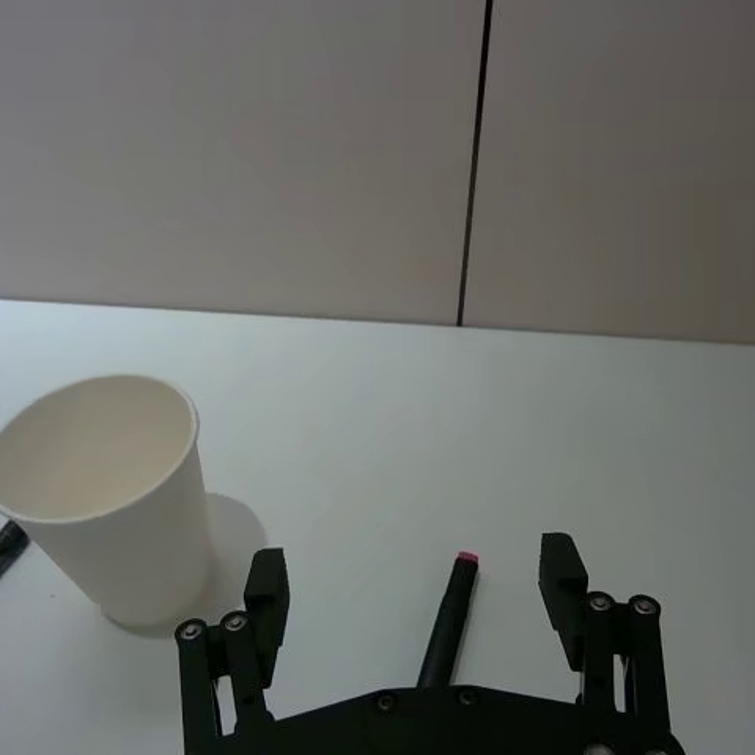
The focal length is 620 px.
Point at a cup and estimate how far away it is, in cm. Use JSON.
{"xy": [93, 471], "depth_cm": 31.2}
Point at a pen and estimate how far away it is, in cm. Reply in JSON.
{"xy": [10, 543], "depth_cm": 37.6}
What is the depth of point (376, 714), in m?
0.111
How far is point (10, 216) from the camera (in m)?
0.486
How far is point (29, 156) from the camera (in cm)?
45.2
